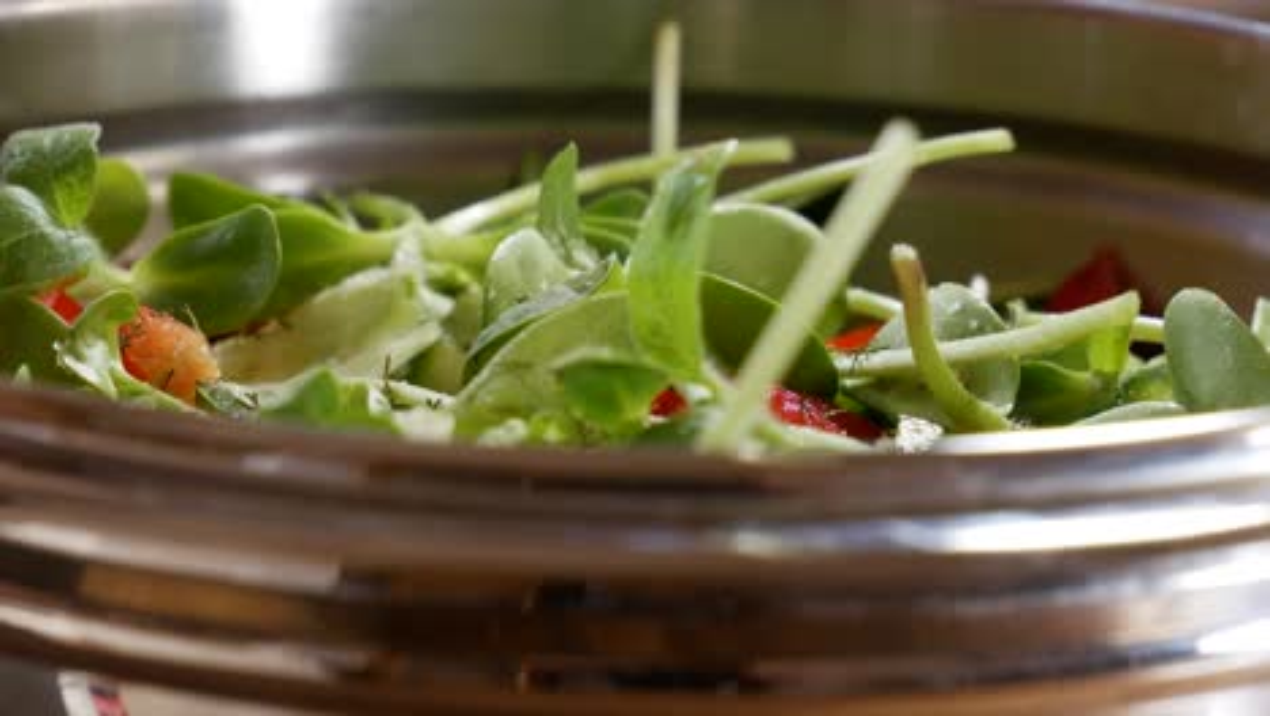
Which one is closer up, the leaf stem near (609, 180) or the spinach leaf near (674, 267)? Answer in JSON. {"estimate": "spinach leaf"}
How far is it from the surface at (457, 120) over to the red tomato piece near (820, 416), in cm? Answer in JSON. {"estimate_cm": 15.9}
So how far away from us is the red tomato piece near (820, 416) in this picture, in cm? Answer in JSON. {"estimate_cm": 40.9}
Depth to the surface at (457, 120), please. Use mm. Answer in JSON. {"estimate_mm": 553}
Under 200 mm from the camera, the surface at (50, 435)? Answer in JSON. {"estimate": false}
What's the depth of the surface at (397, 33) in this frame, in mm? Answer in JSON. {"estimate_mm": 550}
